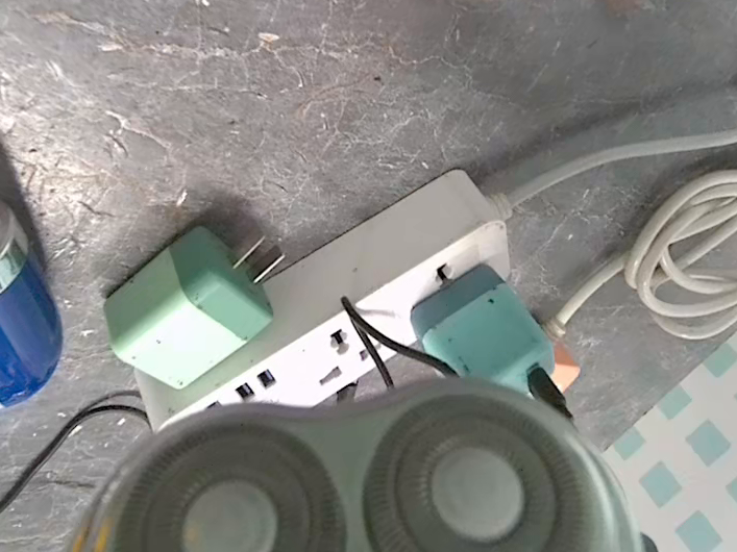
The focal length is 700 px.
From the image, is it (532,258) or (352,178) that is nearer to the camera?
(352,178)

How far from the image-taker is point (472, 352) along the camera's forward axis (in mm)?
274

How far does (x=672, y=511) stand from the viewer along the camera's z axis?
27.65 inches

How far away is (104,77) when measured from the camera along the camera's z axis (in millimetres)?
192

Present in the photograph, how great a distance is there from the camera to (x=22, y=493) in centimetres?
30.1

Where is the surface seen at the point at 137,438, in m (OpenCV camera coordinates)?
(-0.102, 0.065, 0.313)

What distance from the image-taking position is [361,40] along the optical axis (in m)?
0.23

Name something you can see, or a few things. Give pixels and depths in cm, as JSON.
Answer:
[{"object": "plugged-in teal adapter", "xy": [482, 328], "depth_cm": 27.9}]

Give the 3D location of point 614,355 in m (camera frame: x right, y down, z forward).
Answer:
(0.182, 0.052, 0.535)

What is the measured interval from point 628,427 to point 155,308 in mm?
546

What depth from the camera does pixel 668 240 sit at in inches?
15.97

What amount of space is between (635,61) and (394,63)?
0.13m

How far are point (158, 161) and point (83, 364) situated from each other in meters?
0.09

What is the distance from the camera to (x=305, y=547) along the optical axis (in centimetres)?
6.0

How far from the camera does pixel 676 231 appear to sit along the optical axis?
407 millimetres

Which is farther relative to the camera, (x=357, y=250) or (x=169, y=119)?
(x=357, y=250)

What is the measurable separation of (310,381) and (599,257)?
207mm

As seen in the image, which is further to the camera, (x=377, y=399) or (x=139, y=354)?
(x=139, y=354)
